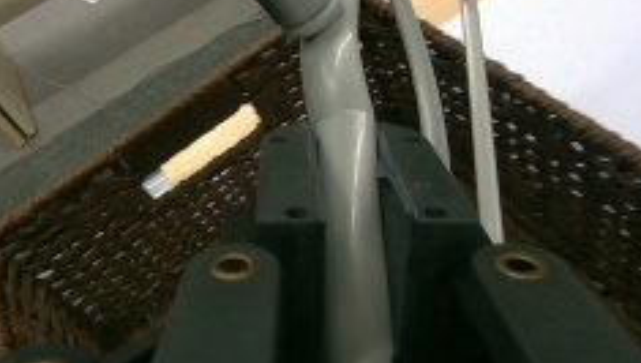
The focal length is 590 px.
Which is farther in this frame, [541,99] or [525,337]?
[541,99]

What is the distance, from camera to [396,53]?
34.8 cm

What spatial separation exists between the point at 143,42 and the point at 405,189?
1830 mm

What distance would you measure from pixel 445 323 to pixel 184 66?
5.389 ft

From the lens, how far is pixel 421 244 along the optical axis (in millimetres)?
80

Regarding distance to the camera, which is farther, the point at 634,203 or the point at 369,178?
the point at 634,203

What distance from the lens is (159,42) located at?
1753mm

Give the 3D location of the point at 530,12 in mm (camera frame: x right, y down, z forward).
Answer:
(166, -135, 467)

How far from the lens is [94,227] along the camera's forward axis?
0.331 meters

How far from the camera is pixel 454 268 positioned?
0.267 ft

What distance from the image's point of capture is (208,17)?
176.8 cm

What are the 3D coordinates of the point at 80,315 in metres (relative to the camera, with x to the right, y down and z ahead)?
(-0.144, 0.080, 0.354)

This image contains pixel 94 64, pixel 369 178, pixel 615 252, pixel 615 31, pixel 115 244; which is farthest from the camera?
pixel 94 64

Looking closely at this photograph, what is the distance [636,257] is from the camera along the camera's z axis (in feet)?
0.906

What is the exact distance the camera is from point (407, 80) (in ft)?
1.181

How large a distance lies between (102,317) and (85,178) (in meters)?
0.101

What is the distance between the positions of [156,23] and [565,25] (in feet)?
5.238

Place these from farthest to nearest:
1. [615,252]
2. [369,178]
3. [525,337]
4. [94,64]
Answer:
1. [94,64]
2. [615,252]
3. [369,178]
4. [525,337]

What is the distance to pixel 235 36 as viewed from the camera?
1668 mm

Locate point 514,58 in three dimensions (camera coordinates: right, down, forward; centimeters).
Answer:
(14.3, -9.2, 44.0)

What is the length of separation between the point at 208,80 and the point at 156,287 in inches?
5.57

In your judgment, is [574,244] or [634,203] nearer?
[634,203]

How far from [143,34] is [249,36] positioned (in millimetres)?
393
